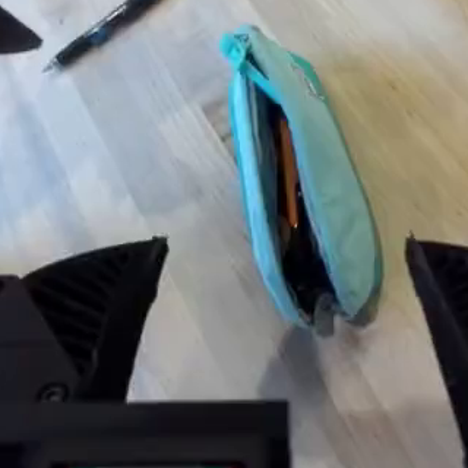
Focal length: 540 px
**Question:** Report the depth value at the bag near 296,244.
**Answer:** about 38.3 centimetres

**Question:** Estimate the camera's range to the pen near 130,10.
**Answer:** about 51.7 centimetres

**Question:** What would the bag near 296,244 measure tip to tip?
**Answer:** about 20.8 centimetres

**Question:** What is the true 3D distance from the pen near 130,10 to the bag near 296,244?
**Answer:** about 29.8 centimetres

